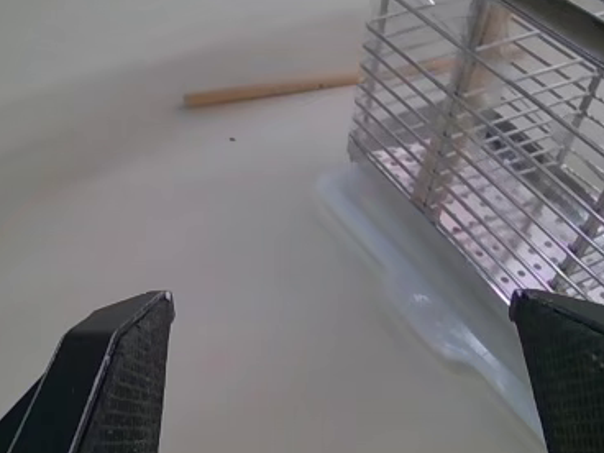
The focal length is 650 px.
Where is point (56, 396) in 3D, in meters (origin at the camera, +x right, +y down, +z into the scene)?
(-0.025, 0.018, 0.064)

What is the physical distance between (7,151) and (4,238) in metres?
0.066

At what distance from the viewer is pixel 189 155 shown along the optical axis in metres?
0.356

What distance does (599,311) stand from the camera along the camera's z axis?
85 mm

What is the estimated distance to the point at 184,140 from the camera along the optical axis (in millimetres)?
364

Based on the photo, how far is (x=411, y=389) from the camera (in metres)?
0.265

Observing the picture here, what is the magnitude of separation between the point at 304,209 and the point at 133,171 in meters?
0.094

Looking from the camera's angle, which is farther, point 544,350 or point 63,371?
point 544,350

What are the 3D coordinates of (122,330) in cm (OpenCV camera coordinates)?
(-2.2, 1.3, 7.6)

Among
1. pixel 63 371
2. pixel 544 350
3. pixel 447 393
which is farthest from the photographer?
pixel 447 393

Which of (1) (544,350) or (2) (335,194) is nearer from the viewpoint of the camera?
(1) (544,350)

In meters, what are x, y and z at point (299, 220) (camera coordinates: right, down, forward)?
(-0.002, -0.003, 0.329)

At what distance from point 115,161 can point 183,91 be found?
2.91 inches

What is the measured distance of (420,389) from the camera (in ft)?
0.872

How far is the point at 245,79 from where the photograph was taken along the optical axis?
409 mm

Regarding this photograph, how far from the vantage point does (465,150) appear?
0.291 metres

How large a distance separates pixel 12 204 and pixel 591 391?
0.989 ft

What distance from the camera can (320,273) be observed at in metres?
0.306

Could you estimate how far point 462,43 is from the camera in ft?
0.838

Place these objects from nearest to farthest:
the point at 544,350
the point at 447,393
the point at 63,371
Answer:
the point at 63,371, the point at 544,350, the point at 447,393

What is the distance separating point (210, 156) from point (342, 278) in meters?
0.106

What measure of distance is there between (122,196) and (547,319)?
0.884 ft
